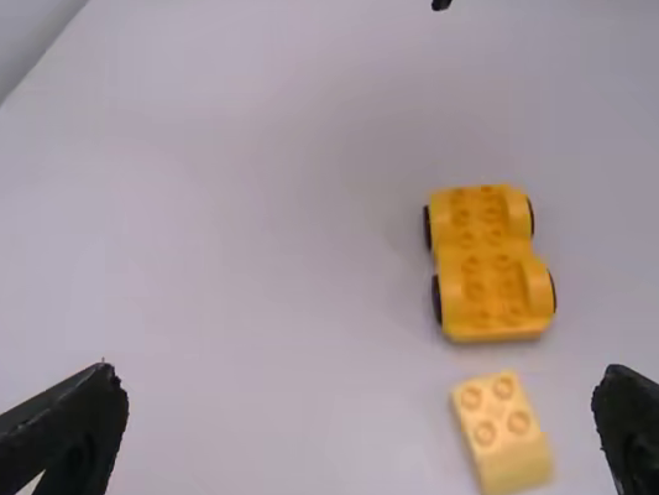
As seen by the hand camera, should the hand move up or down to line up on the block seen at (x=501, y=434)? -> down
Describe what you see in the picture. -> A yellow studded toy car base with black wheels and a pale yellow studded block sit on a plain, light surface, with dark gripper fingers showing at the lower left and right edges.
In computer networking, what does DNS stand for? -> Domain Name System
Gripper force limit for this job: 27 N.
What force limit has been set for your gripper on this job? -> 27 N
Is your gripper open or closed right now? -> It's open.
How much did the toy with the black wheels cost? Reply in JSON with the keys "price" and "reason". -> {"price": null, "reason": "I can't tell the price from a photo."}
